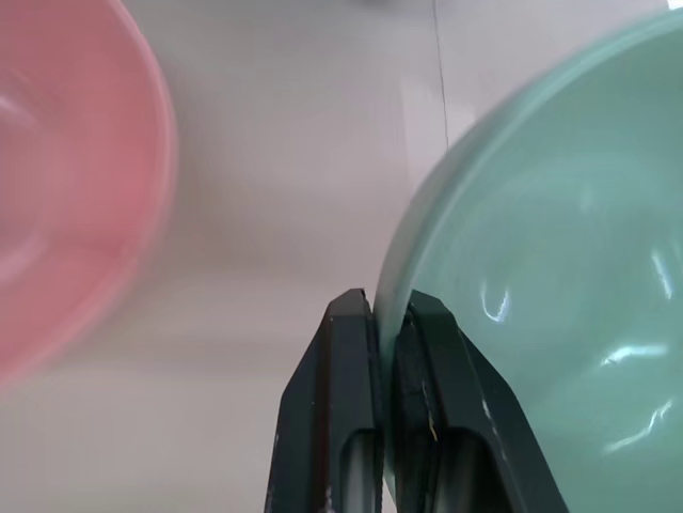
> Say how far point (x=515, y=182) is from point (x=421, y=294). Use centimetres. Leave out the unit.
4.6
> what depth is point (x=564, y=373) at
Use centimetres. Leave out the unit.
12.6
> Point (x=548, y=314) from point (x=647, y=430), distance in centimetres? Leave out the unit.
5.1
